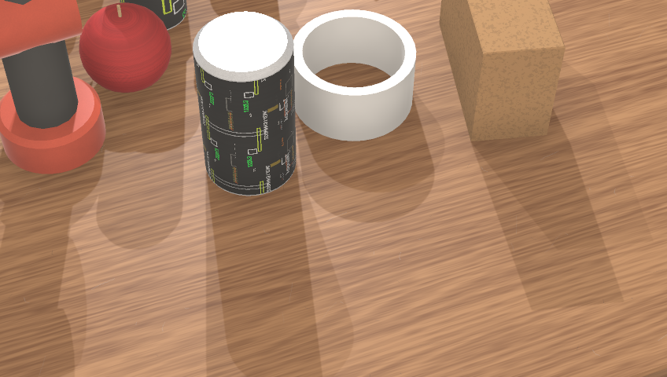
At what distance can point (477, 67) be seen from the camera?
842mm

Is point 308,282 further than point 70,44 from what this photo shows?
No

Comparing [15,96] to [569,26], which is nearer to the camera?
[15,96]

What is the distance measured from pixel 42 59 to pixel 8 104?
0.258 ft

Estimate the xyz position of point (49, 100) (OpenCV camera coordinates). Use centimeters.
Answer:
(-19.6, -6.1, 82.4)

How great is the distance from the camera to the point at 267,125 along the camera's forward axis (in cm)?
79.5

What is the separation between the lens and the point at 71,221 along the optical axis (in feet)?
2.73

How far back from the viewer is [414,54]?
2.877 ft

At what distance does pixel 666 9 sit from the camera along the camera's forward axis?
0.98 meters

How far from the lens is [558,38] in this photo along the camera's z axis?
0.83m

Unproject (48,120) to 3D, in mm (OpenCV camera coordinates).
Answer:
(-201, -48, 838)

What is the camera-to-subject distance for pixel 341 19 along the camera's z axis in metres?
0.90

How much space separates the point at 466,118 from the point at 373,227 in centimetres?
12.5

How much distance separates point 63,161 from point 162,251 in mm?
103

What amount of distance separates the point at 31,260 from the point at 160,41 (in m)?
0.19

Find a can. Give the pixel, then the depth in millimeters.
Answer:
[246, 101], 772 millimeters

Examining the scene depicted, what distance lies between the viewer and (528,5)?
2.787 ft
